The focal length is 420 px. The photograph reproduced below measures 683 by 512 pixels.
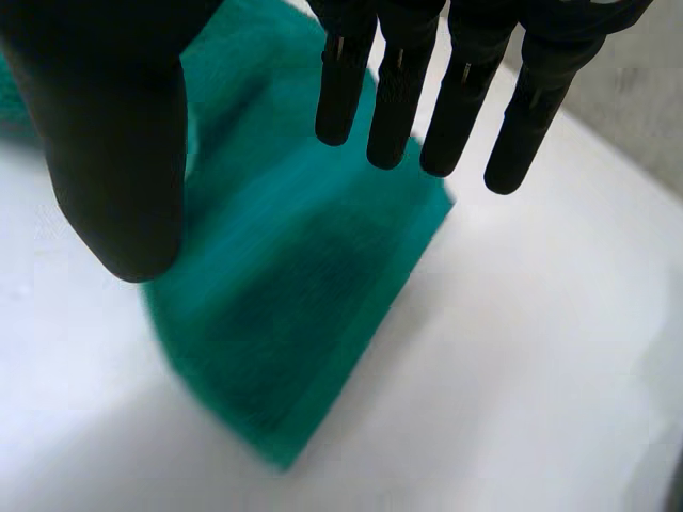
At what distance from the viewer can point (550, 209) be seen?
0.368m

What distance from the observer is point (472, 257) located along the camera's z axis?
285mm

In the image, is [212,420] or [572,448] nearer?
[212,420]

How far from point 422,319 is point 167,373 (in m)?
0.138

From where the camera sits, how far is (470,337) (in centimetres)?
24.8

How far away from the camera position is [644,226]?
1.404ft

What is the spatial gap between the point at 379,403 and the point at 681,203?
1.730 ft

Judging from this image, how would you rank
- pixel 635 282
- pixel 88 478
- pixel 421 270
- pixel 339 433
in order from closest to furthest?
pixel 88 478
pixel 339 433
pixel 421 270
pixel 635 282

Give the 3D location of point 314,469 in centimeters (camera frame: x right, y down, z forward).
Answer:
(-1.0, 9.4, 18.1)

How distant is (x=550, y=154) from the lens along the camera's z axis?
45.2cm

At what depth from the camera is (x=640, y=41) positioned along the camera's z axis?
1.598 feet

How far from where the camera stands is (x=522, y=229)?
0.329 metres

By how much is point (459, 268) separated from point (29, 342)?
0.233 m

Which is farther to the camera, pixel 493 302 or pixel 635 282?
pixel 635 282

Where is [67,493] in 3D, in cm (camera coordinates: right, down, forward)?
(-9.6, 8.6, 14.8)

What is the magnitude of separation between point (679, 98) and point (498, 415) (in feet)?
1.582

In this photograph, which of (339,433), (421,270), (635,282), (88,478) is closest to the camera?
(88,478)

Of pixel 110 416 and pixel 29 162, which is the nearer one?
pixel 110 416

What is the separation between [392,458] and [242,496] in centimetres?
7.0

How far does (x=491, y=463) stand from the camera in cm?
21.0

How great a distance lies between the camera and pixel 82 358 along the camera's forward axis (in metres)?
0.174

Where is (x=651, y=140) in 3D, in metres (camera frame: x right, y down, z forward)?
(0.388, -0.139, 0.515)

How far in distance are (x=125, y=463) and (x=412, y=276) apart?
17.4 centimetres
